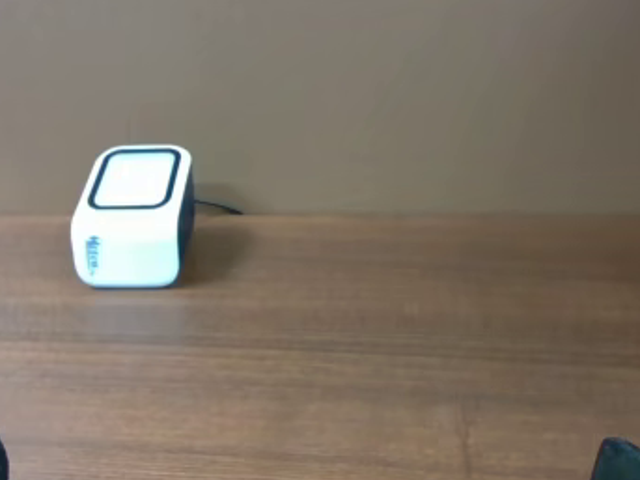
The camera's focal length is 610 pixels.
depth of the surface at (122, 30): 56.5 cm
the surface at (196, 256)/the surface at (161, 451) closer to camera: the surface at (161, 451)
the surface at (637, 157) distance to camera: 60.2 cm
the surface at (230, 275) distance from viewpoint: 52.6 cm
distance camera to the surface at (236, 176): 62.8 cm
